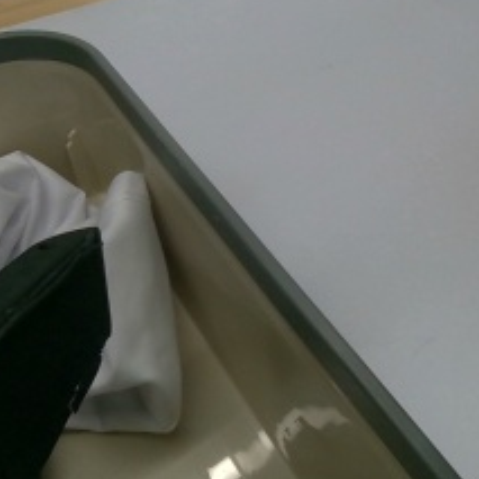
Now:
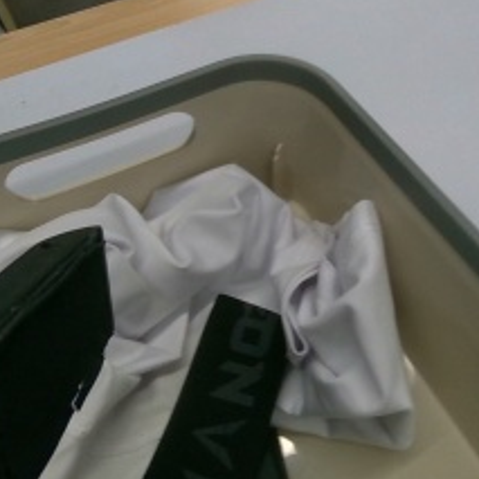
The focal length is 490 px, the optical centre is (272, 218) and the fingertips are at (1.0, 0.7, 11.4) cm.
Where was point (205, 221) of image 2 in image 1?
out of view
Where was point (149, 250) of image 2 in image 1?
out of view
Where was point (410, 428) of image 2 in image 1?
[169, 405]
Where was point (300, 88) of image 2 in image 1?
[73, 66]
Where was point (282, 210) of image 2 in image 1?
[76, 197]
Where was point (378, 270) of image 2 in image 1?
[127, 235]
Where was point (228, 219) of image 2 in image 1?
out of view
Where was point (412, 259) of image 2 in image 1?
[177, 226]
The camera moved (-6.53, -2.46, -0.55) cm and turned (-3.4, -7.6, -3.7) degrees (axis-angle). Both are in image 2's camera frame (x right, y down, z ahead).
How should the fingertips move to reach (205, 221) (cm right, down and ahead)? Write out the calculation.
Same point in image 1: out of view, so can't triangulate
Depth by eye ≈ 19.8 cm
Right of the camera = (x − centre x) × depth / focal length = (205 − 272) × 19.8 / 490 = -2.7 cm
Down from the camera = (y − centre y) × depth / focal length = (221 − 218) × 19.8 / 490 = 0.1 cm
From the fingertips = (right, down, depth) − fingertips = (-2.7, 0.1, 19.8) − (1.0, 0.7, 11.4) = (-3.7, -0.6, 8.4) cm
Would the fingertips close on that exact spot? no
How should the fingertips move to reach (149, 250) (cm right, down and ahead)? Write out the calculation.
Same point in image 1: out of view, so can't triangulate
Depth by eye ≈ 19.2 cm
Right of the camera = (x − centre x) × depth / focal length = (149 − 272) × 19.2 / 490 = -4.8 cm
Down from the camera = (y − centre y) × depth / focal length = (250 − 218) × 19.2 / 490 = 1.3 cm
From the fingertips = (right, down, depth) − fingertips = (-4.8, 1.3, 19.2) − (1.0, 0.7, 11.4) = (-5.8, 0.6, 7.8) cm
Would the fingertips close on that exact spot? no
